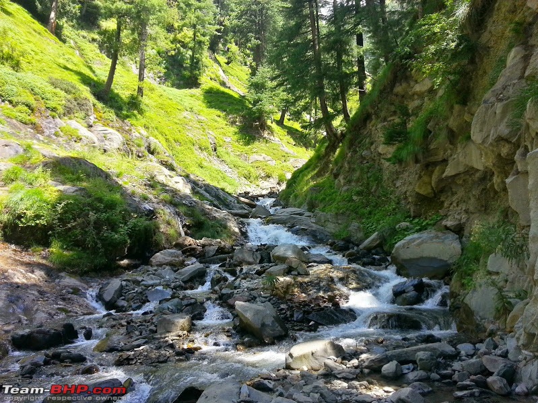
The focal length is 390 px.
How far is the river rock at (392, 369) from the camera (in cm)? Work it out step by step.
Endpoints: (380, 370), (402, 370)
Real size: about 32.7 cm
Size in pixels = 402 - 380 = 22 px
Depth = focal length * real size / size in pixels = 390 * 32.7 / 22 = 579.7 cm
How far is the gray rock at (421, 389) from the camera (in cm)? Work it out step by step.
Endpoints: (413, 382), (429, 393)
Real size: about 27.8 cm
Size in pixels = sqrt((429 - 413)^2 + (393 - 382)^2) = 19 px
Depth = focal length * real size / size in pixels = 390 * 27.8 / 19 = 570.6 cm
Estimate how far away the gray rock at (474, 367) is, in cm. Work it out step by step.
Endpoints: (461, 367), (485, 367)
Real size: about 35.4 cm
Size in pixels = 485 - 461 = 24 px
Depth = focal length * real size / size in pixels = 390 * 35.4 / 24 = 575.2 cm
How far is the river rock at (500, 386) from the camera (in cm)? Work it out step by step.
Endpoints: (486, 379), (510, 391)
Real size: about 36.8 cm
Size in pixels = sqrt((510 - 486)^2 + (391 - 379)^2) = 27 px
Depth = focal length * real size / size in pixels = 390 * 36.8 / 27 = 531.6 cm
